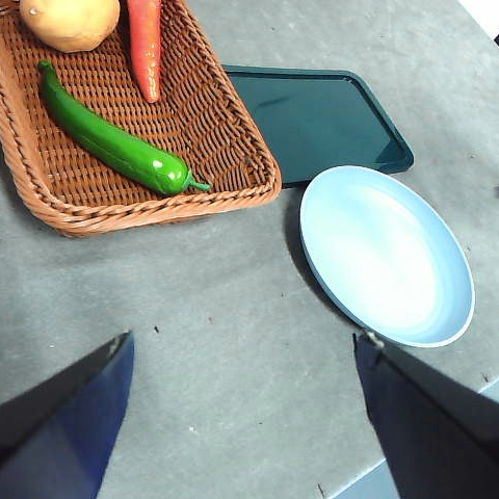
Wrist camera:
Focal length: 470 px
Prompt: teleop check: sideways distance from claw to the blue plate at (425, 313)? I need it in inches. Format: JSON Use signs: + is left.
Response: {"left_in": -6.8}

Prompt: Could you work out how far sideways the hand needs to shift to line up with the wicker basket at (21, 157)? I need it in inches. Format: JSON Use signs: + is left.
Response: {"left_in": 5.4}

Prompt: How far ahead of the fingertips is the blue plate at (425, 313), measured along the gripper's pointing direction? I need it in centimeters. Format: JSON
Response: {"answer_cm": 29.5}

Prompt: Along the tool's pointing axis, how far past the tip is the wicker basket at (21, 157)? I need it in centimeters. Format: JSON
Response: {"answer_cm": 17.3}

